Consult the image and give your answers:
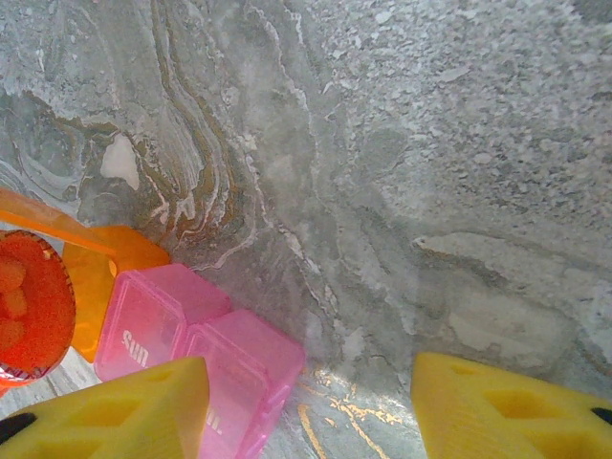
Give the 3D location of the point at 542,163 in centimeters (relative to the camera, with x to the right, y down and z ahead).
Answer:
(5.0, -1.4, 7.9)

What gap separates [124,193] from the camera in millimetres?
137

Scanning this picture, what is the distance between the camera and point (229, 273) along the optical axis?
0.389 ft

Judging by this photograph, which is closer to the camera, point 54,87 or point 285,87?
point 285,87

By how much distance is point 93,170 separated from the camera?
0.14 meters

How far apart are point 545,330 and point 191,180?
0.11m

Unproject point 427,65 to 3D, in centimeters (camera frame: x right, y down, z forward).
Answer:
(2.8, -3.9, 8.7)

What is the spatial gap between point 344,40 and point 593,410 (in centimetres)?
9.4

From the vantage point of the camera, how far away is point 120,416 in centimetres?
7.2

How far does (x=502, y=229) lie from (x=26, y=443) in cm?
9.6

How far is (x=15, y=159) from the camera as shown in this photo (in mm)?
168

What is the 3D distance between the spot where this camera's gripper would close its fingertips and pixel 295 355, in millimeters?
12

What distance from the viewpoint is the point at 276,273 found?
111 millimetres

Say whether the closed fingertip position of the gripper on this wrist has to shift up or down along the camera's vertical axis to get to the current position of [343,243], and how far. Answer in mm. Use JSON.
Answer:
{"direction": "up", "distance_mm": 32}

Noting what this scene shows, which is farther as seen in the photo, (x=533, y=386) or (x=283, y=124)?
(x=283, y=124)

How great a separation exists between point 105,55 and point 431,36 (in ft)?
0.38

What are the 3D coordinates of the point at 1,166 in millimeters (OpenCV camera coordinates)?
(-144, -30, 174)

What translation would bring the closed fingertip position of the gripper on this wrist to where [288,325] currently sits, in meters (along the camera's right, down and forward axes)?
(-0.007, -0.007, 0.017)

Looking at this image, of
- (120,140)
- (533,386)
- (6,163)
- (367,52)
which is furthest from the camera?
(6,163)

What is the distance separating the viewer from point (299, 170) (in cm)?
10.5

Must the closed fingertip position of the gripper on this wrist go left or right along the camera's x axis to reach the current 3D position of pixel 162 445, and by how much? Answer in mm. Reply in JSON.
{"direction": "left", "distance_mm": 27}

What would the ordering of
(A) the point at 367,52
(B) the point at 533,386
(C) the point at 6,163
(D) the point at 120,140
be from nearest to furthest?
1. (B) the point at 533,386
2. (A) the point at 367,52
3. (D) the point at 120,140
4. (C) the point at 6,163

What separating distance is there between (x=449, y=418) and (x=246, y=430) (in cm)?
4.9

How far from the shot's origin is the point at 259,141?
0.11 meters

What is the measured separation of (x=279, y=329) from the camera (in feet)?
0.37

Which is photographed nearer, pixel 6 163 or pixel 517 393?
pixel 517 393

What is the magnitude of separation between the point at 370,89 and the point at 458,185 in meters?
0.03
